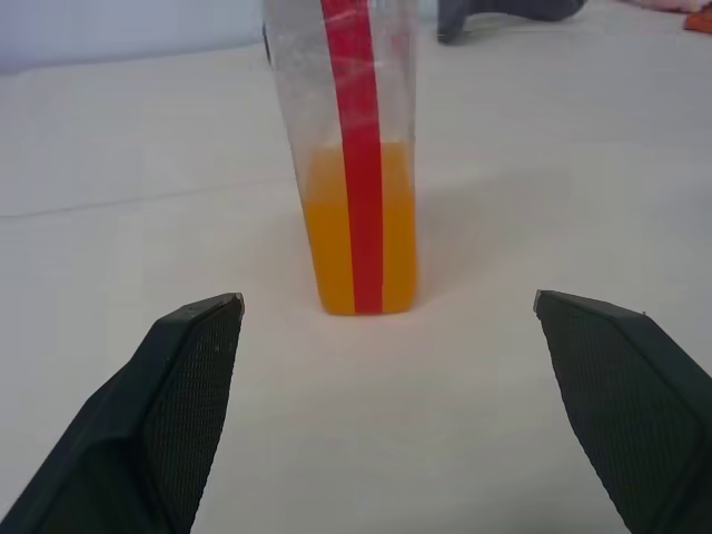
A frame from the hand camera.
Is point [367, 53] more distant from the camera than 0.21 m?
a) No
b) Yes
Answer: a
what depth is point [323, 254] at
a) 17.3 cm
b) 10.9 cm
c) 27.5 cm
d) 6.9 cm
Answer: a
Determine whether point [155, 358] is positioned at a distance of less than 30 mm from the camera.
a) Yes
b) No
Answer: b
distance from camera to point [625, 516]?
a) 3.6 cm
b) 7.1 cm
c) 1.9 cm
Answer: b
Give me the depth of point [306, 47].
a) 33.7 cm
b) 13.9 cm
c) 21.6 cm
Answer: b
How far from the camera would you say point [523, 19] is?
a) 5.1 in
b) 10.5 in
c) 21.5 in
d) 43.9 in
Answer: c
